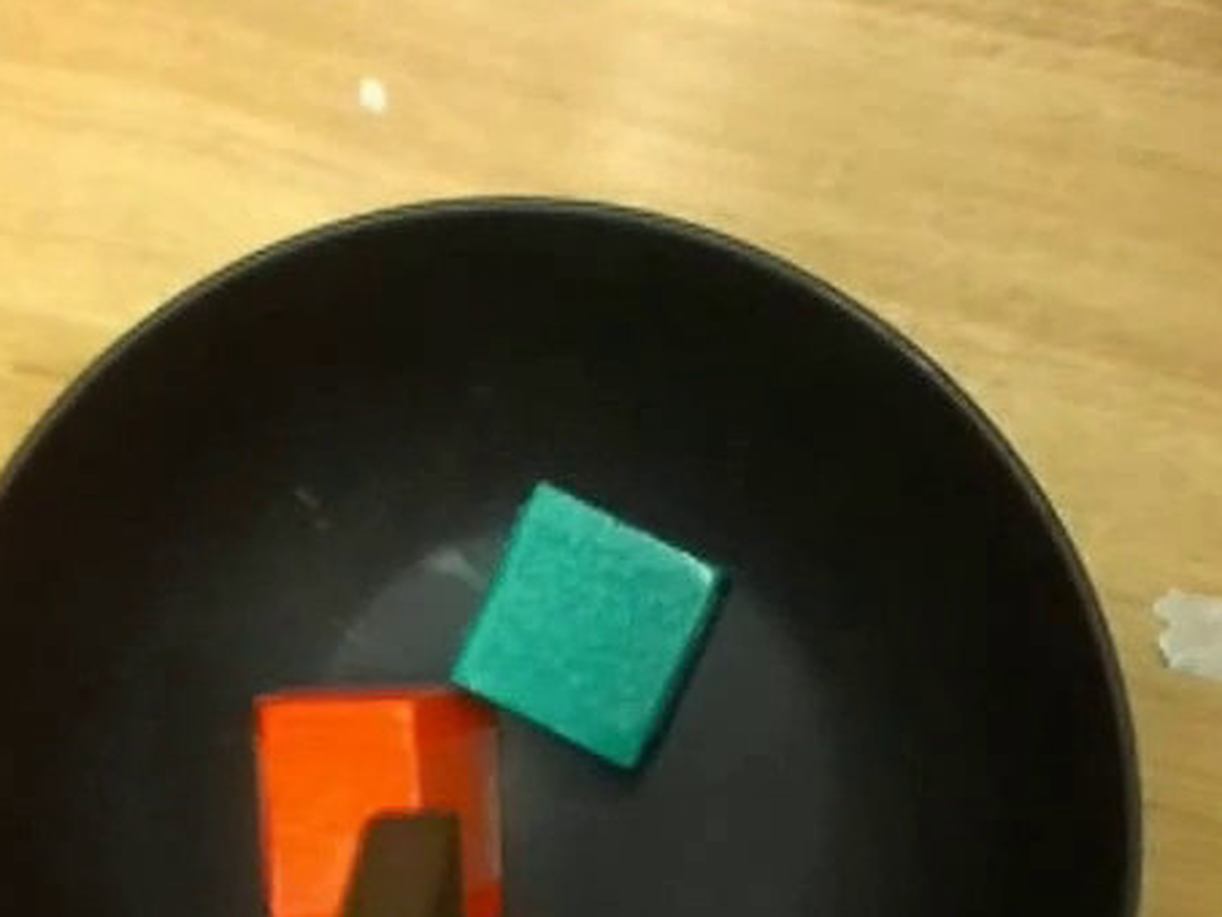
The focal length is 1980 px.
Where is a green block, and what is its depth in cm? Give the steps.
Location: (593, 626)
Opposite edges: (539, 726), (638, 528)
Span in pixels = √((638 - 539)² + (726 - 528)²) = 221 px
True span ≈ 3.6 cm
Depth = focal length · true span / span in pixels = 1980 · 3.6 / 221 = 32.3 cm
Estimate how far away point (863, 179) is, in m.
0.330
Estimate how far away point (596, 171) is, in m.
0.335
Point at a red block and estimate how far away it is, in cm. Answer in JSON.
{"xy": [323, 802], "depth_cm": 30.5}
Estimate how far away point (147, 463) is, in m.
0.302
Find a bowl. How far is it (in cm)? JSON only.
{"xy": [858, 839], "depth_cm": 32.8}
